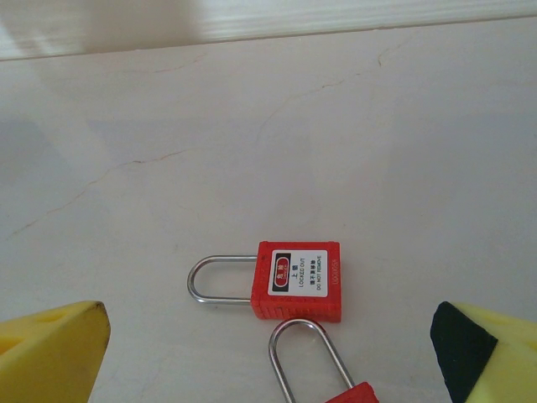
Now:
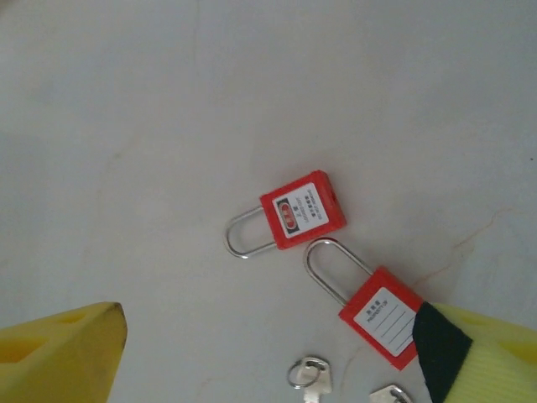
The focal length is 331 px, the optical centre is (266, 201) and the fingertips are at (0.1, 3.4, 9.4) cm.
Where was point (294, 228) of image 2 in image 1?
[283, 287]
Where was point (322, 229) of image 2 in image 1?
[316, 301]
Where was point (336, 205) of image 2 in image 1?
[340, 288]
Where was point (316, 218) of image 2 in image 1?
[314, 287]
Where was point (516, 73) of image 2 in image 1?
out of view
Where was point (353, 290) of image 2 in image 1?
[317, 401]
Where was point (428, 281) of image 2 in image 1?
out of view
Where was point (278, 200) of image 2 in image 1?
[279, 252]
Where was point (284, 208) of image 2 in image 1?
[282, 263]
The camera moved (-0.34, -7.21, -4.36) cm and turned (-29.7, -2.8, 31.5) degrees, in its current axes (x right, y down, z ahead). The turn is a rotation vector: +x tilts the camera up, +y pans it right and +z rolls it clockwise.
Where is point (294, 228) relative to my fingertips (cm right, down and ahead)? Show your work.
Same point in image 1: (283, 287)
Lens distortion: small
With the camera's turn undone = (283, 287) rotated by (29.7, 2.8, -31.5) degrees = (295, 93)
Shift in y = 93 − 228 = -135 px
Pixels from centre = 93 − 201 = -108 px
Depth = (focal length × move down − pixels from centre × move ahead) ÷ shift = (331 × (-7.21) − (-108) × (-4.36)) ÷ (-135) = (-2386.51 − 470.88) ÷ (-135) = -2857.39 ÷ (-135) = 21.2 cm
Right of the camera = (x − centre x) × depth ÷ focal length = (294 − 266) × 21.2 ÷ 331 = 1.8 cm
Down from the camera = (y − centre y) × depth ÷ focal length = (228 − 201) × 21.2 ÷ 331 = 1.7 cm
Offset = (right, down, depth) − fingertips = (1.8, 1.7, 21.2) − (0.1, 3.4, 9.4) = (1.7, -1.7, 11.8) cm
Between the fingers? no
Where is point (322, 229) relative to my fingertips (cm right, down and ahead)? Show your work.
Same point in image 1: (316, 301)
Lens distortion: small
With the camera's turn undone = (316, 301) rotated by (29.7, 2.8, -31.5) degrees = (331, 88)
Shift in y = 88 − 229 = -141 px
Pixels from centre = 88 − 201 = -113 px
Depth = (focal length × move down − pixels from centre × move ahead) ÷ shift = (331 × (-7.21) − (-113) × (-4.36)) ÷ (-141) = (-2386.51 − 492.68) ÷ (-141) = -2879.19 ÷ (-141) = 20.4 cm
Right of the camera = (x − centre x) × depth ÷ focal length = (322 − 266) × 20.4 ÷ 331 = 3.5 cm
Down from the camera = (y − centre y) × depth ÷ focal length = (229 − 201) × 20.4 ÷ 331 = 1.7 cm
Offset = (right, down, depth) − fingertips = (3.5, 1.7, 20.4) − (0.1, 3.4, 9.4) = (3.4, -1.7, 11.0) cm
Between the fingers? no
